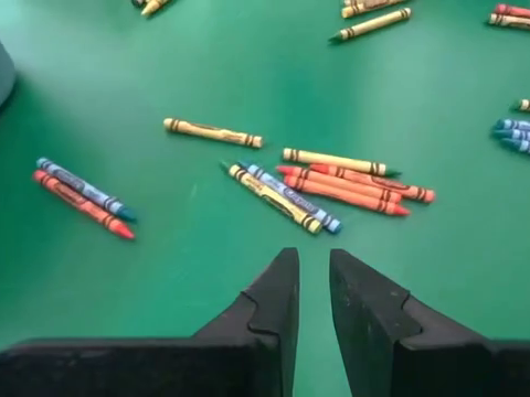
Q1. Find the orange-red crayon at pixel <50, 182> in the image. Is the yellow crayon at pixel <177, 126> to the right or left of it?
A1. Right

Q2. Give the horizontal direction the light blue paper-wrapped crayon at pixel <82, 186> has to move in to be centred in the image.
A2. Right

Q3. On the screen, to get to the yellow crayon at pixel <177, 126>, which vertical direction does the light blue paper-wrapped crayon at pixel <82, 186> need to take?
A3. Up

